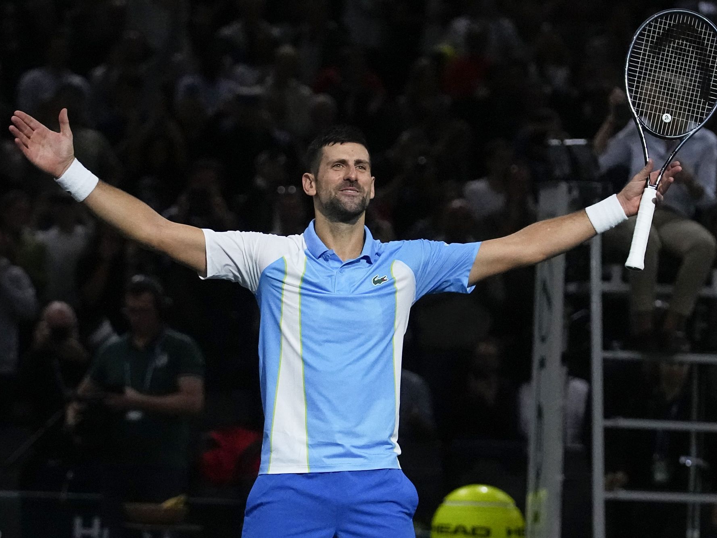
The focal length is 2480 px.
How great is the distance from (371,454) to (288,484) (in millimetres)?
290

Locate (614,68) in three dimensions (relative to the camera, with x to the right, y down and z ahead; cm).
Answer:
(236, -185, 2294)

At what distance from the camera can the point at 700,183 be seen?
45.8 feet

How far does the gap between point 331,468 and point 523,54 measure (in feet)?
52.0

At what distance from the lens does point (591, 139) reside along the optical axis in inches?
810

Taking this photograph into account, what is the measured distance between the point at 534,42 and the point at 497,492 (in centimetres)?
1098

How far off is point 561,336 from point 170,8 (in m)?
10.8

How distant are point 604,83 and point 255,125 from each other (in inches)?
145

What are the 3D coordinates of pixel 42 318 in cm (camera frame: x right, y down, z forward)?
(-215, 34, 1686)

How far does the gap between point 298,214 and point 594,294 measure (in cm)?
473

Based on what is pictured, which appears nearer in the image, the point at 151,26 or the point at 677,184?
the point at 677,184

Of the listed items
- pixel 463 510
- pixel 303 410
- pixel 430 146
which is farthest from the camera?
pixel 430 146

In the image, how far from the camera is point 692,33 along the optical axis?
443 inches

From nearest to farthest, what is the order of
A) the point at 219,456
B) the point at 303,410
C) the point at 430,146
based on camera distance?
the point at 303,410, the point at 219,456, the point at 430,146

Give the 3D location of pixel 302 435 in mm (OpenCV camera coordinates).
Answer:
(-183, 540, 8054)

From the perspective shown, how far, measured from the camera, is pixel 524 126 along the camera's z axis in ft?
68.6

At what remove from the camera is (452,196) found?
1881 centimetres

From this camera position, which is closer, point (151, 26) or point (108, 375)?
point (108, 375)

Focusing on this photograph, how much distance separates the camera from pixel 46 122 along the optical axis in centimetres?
2061

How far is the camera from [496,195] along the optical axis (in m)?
19.8

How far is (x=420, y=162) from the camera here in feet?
65.2

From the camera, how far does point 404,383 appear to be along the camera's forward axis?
16.4m

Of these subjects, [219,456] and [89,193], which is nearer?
[89,193]
